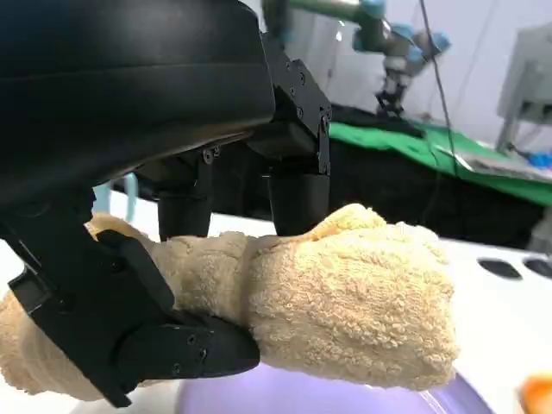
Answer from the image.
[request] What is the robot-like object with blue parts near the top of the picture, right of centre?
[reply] It appears to be another robot arm, with pale green and blue parts.
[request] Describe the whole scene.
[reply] A black gripper is holding a rolled or folded beige towel above a white surface, with something smooth and purple beneath it. In the blurry background there is a robot arm with blue parts, along with black and green material. A bit of something orange shows at the lower right.
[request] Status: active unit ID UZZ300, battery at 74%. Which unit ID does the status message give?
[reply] The unit ID given is UZZ300.
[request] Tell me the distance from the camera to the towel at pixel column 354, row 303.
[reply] 0.104 meters
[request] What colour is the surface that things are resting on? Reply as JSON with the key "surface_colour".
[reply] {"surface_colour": "white"}
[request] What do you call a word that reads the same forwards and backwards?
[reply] A palindrome
